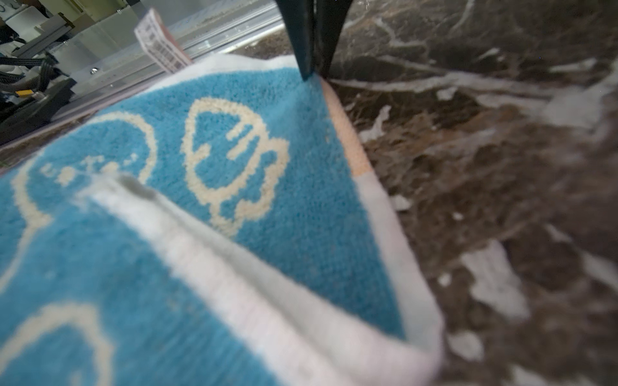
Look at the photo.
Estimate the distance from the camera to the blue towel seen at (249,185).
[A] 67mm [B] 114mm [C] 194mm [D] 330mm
A
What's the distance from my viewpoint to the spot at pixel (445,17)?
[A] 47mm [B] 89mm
B
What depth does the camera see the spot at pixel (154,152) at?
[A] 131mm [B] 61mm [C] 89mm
C
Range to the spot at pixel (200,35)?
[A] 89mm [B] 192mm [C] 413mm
B
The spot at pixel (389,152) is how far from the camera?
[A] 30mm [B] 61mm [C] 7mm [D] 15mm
B
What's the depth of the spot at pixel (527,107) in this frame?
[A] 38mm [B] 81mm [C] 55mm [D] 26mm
C
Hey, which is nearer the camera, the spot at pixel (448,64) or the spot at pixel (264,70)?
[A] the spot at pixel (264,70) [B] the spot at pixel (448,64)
B
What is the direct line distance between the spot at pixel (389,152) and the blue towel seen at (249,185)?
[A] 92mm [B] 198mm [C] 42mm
C
